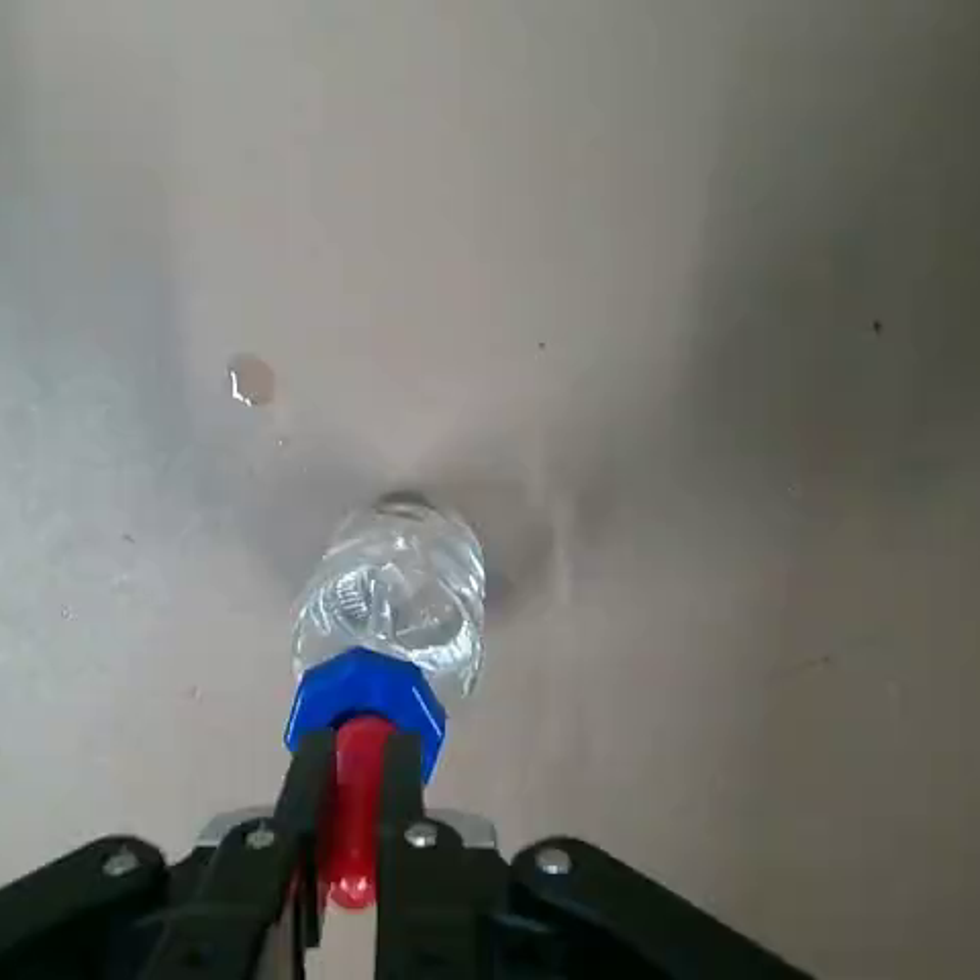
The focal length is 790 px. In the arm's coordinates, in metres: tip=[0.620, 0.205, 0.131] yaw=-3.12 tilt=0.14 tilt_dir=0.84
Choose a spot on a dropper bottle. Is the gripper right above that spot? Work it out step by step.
Dropper bottle: at (388, 593)
Spot straight below the gripper: (375, 727)
Offset right in the picture ≈ -0.002 m
Offset up in the picture ≈ 0.015 m
Picture right, in the arm's axes = (cos(yaw), sin(yaw)) = (cos(-3.12), sin(-3.12)) = (-1.000, -0.022)
Picture up, in the arm's axes = (-sin(yaw), cos(yaw)) = (0.022, -1.000)
Move = offset right · picture right + offset up · picture up = -0.002 · (-1.000, -0.022) + 0.015 · (0.022, -1.000) = (0.002, -0.015) m
Target = tip + move = (0.620, 0.205) + (0.002, -0.015) = (0.622, 0.190) m
Length of the move = √(0.002² + (-0.015)²) = 0.015 m
Lined up (within 0.02 m)? 0.015 < 0.02, so yes
